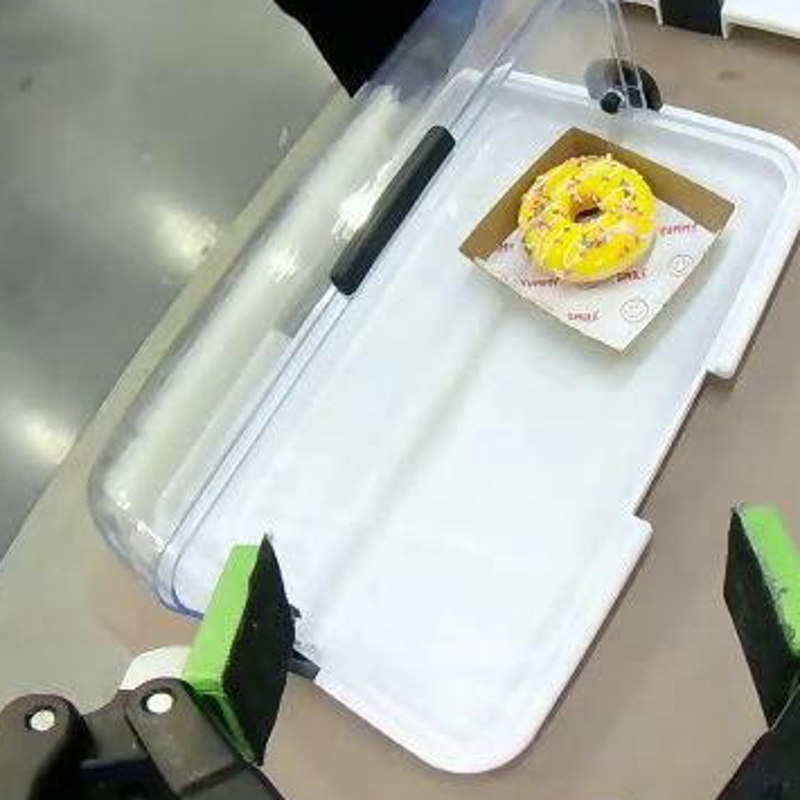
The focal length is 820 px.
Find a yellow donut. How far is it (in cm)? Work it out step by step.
Pixel: (589, 215)
Endpoints: (519, 218), (654, 218)
Size in the image = 654 - 519 = 135 px
True size ≈ 9.2 cm
Depth = focal length · true size / size in the image = 820 · 9.2 / 135 = 55.9 cm
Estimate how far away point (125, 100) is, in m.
2.453
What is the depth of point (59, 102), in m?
2.592
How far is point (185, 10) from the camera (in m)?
2.612
